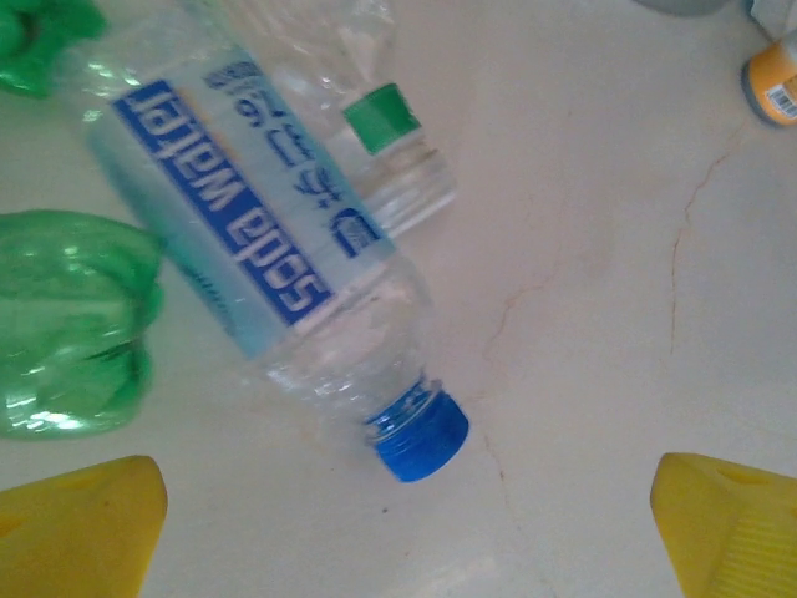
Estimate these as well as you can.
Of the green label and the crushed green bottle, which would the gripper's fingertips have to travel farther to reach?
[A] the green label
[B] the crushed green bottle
[A]
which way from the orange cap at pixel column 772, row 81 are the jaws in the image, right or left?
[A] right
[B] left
[B]
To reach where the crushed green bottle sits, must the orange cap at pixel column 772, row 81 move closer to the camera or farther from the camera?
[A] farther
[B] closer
[B]
